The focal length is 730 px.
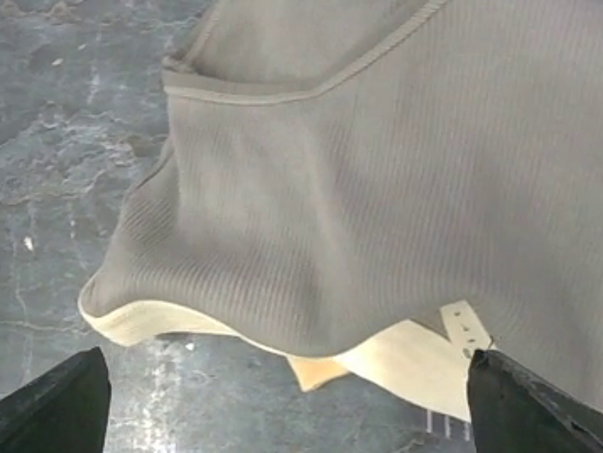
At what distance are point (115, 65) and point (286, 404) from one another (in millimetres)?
150

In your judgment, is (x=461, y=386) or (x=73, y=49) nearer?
(x=461, y=386)

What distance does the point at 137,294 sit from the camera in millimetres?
221

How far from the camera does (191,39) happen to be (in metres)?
0.284

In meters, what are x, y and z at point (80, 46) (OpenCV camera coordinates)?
(-0.090, -0.073, 0.301)

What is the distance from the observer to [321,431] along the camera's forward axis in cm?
26.2

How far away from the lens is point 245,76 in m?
0.263

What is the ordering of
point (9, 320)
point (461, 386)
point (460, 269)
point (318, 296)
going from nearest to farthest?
1. point (460, 269)
2. point (318, 296)
3. point (461, 386)
4. point (9, 320)

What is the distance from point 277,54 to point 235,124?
30 millimetres

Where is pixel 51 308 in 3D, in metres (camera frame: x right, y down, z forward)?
(-0.099, 0.033, 0.288)

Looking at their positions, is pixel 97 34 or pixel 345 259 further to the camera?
pixel 97 34

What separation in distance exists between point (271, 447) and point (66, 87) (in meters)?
0.165

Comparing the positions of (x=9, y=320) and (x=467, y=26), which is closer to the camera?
(x=467, y=26)

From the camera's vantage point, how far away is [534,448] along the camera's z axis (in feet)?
0.350

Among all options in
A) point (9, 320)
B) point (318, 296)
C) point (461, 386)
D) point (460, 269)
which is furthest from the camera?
point (9, 320)

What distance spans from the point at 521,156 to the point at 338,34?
7.1cm

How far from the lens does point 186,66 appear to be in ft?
0.882

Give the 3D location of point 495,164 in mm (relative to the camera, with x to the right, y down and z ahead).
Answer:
(53, -16, 200)

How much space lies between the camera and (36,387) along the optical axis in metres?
0.118

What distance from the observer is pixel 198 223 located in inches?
9.13

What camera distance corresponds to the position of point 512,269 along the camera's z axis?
18.7 centimetres

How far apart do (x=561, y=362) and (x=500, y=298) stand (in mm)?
25

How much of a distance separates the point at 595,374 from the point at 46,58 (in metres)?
0.240
